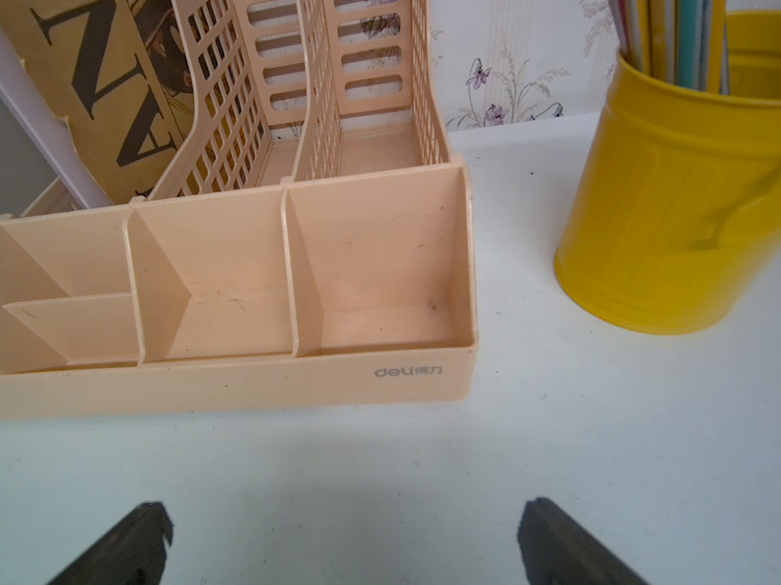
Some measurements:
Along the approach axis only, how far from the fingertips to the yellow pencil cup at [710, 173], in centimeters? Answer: Close to 8.7 centimeters.
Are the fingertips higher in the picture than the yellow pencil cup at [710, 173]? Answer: No.
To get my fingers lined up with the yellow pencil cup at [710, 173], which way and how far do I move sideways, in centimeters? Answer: My estimate is 14.1 centimeters to the right.
